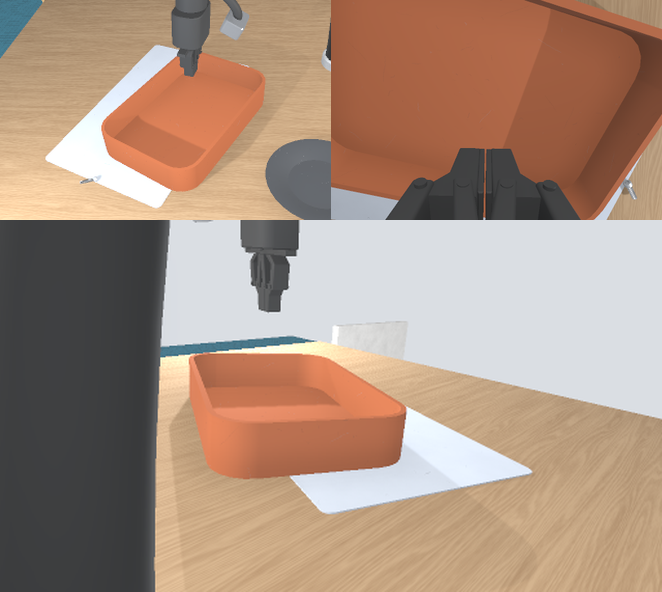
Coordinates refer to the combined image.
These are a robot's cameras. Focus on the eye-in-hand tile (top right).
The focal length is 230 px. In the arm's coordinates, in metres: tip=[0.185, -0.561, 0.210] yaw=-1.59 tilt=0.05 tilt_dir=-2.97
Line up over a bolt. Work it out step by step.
Bolt: pixel (630, 189)
Going straight down, the gripper lands at: (485, 82)
Error right in the image ≈ 0.182 m
Error up in the image ≈ -0.136 m
Image right, in the arm's axes = (cos(yaw), sin(yaw)) = (cos(-1.59), sin(-1.59)) = (-0.019, -1.000)
Image up, in the arm's axes = (-sin(yaw), cos(yaw)) = (1.000, -0.019)
Move = error right * image right + error up * image up = 0.182 * (-0.019, -1.000) + (-0.136) * (1.000, -0.019) = (-0.139, -0.179) m
New position = tip + move = (0.185, -0.561) + (-0.139, -0.179) = (0.046, -0.740) m
Distance to move = sqrt((-0.139)^2 + (-0.179)^2) = 0.227 m
Lined up before moving (within 0.02 m)? 0.227 >= 0.02, so no
